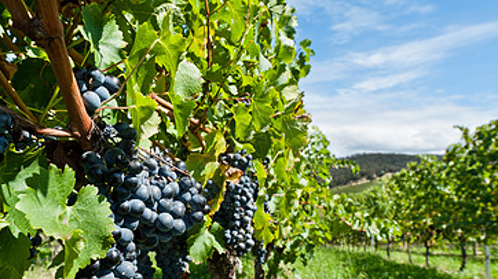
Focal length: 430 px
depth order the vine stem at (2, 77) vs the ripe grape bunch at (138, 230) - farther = The ripe grape bunch.
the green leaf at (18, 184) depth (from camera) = 13 inches.
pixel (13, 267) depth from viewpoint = 14 inches.
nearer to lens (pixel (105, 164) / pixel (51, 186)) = Pixel (51, 186).
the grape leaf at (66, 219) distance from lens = 13 inches.
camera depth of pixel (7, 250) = 14 inches.
